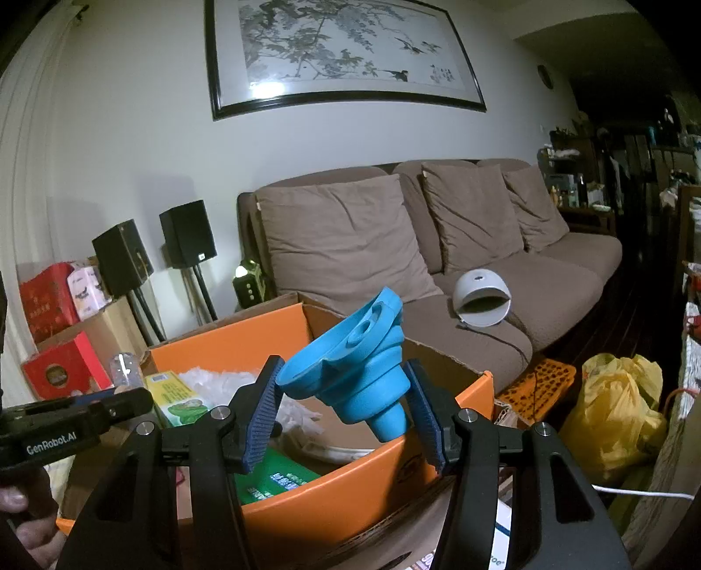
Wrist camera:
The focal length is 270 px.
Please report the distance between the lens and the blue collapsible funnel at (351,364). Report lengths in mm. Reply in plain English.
Estimated at 83 mm.
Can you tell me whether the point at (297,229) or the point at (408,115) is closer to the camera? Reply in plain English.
That would be the point at (297,229).
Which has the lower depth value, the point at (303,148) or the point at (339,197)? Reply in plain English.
The nearer one is the point at (339,197).
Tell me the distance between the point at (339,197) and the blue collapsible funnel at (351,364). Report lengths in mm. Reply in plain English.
Best guess: 906 mm.
